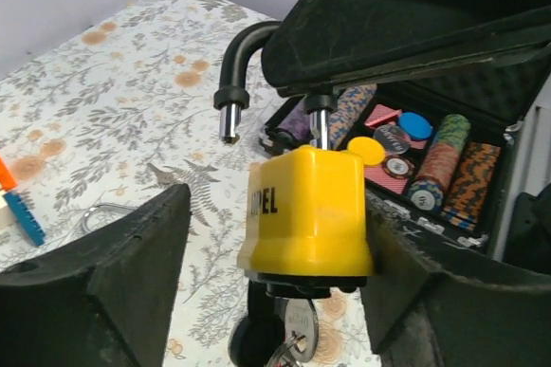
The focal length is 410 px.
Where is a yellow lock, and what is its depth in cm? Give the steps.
Pixel: (305, 198)
Edge pixels: (304, 276), (307, 146)
Apparent size = √((307 − 304)² + (276 − 146)²) = 130 px
True size ≈ 3.3 cm
Distance = focal length × true size ÷ apparent size = 410 × 3.3 ÷ 130 = 10.4 cm
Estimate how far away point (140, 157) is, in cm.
54.1
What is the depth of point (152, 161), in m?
0.54
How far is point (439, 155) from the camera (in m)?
0.52
